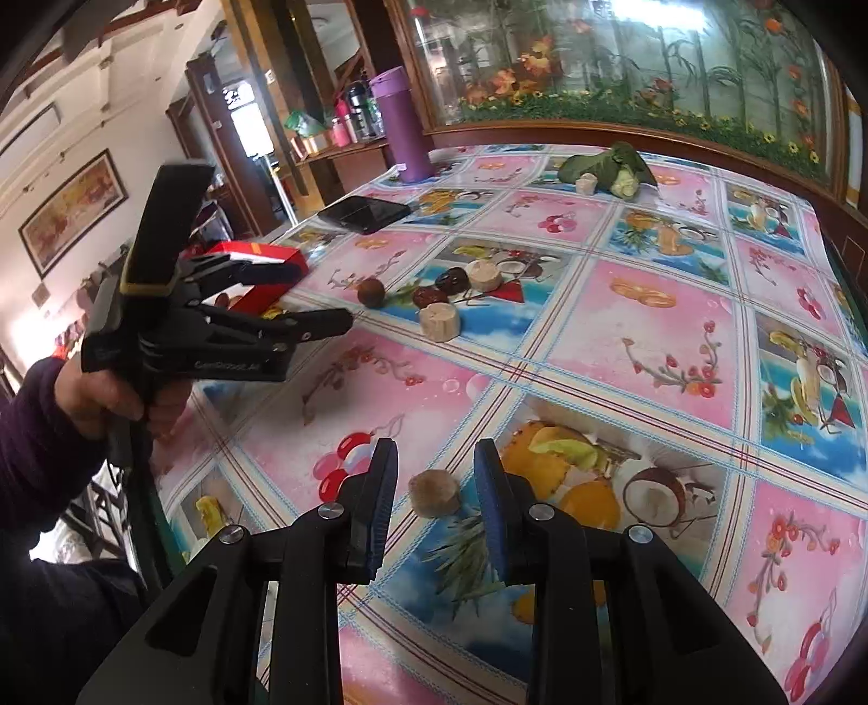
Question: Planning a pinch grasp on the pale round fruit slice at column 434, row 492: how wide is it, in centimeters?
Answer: ~2.3 centimeters

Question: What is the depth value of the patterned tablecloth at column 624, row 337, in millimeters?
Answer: ~188 millimeters

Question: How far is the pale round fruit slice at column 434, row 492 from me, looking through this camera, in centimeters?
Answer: ~13.9 centimeters

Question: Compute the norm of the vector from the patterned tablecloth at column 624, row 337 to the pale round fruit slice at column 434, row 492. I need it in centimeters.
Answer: ~15.1 centimeters

